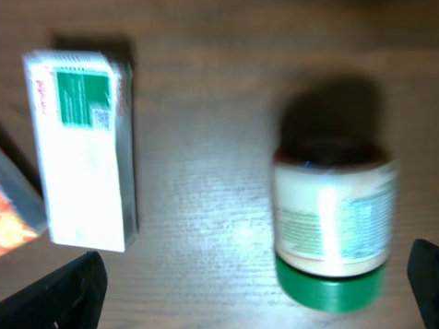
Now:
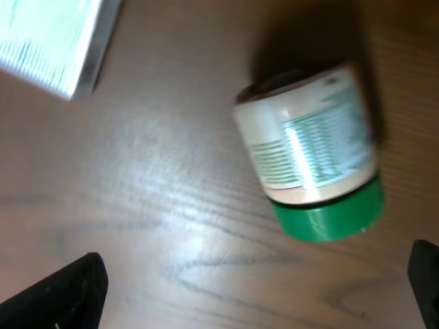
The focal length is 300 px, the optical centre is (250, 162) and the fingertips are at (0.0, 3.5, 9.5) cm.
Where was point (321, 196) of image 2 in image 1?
[345, 272]
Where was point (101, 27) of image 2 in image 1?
[126, 188]
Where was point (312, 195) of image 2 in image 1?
[331, 270]
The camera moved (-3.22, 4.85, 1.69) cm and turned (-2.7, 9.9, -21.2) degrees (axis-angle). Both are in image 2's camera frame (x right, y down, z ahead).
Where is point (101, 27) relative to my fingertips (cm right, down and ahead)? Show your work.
Same point in image 1: (126, 188)
Lens distortion: small
Corrected for the turn = (126, 188) rotated by (2.7, -9.9, 21.2) degrees = (63, 115)
Disparity in y = 115 − 27 = 88 px
Pixels from centre = 115 − 162 = -47 px
Depth = (focal length × move down − pixels from centre × move ahead) / disparity = (300 × 4.85 − (-47) × 1.69) / 88 = (1455 − (-79.43)) / 88 = 1534.43 / 88 = 17.4 cm
Right of the camera = (x − centre x) × depth / focal length = (101 − 250) × 17.4 / 300 = -8.6 cm
Down from the camera = (y − centre y) × depth / focal length = (27 − 162) × 17.4 / 300 = -7.8 cm
Offset = (right, down, depth) − fingertips = (-8.6, -7.8, 17.4) − (0.0, 3.5, 9.5) = (-8.6, -11.3, 7.9) cm
Is that point where the fingertips would close? no
